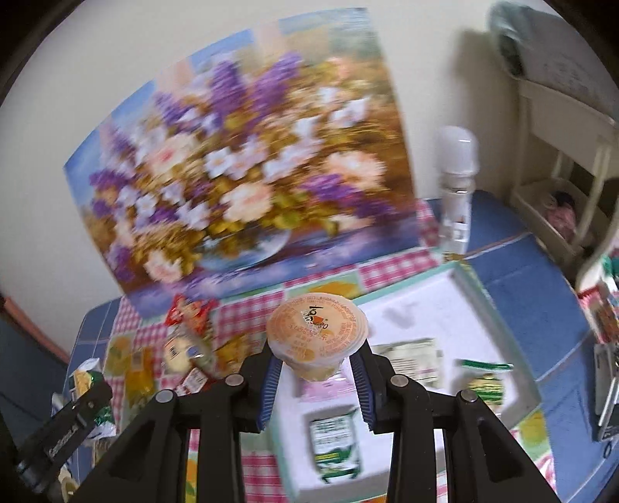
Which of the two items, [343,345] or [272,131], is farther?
[272,131]

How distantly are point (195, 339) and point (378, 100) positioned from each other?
0.428m

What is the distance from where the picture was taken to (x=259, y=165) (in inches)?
11.42

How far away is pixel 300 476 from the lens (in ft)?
0.631

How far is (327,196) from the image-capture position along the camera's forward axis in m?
0.318

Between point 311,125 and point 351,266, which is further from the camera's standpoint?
point 351,266

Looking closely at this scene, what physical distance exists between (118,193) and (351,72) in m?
0.402

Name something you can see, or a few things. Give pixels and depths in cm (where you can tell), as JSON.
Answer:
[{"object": "white cap", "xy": [457, 151], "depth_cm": 15.5}, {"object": "white shelf", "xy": [560, 154]}, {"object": "orange jelly cup", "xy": [317, 332], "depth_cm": 10.3}, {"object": "white tray", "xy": [421, 305], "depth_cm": 29.4}]

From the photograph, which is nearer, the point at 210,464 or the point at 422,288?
the point at 210,464

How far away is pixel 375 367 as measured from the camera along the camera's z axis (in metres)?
0.085

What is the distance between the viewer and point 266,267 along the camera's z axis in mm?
375

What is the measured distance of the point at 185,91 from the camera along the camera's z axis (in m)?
0.220

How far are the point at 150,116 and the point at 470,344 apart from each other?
0.538 m

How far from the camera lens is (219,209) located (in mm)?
320

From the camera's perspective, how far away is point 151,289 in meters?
0.390

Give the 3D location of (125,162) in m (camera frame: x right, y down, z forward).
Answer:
(-0.299, -0.176, 0.260)

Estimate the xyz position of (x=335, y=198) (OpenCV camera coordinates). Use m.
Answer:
(0.031, -0.103, 0.320)

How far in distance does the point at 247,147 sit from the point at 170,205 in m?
0.149
